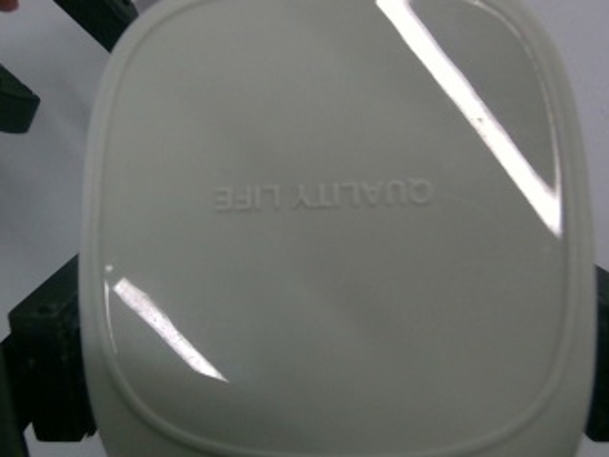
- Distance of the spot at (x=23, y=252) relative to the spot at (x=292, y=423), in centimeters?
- Close to 20.2 cm.
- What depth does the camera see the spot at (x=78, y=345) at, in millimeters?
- 68 mm, roughly.
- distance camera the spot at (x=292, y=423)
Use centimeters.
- 6.4 cm from the camera.
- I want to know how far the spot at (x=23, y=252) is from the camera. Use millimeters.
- 205 mm, roughly.
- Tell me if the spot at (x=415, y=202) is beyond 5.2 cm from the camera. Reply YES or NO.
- YES
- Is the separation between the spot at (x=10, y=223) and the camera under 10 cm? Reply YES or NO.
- NO
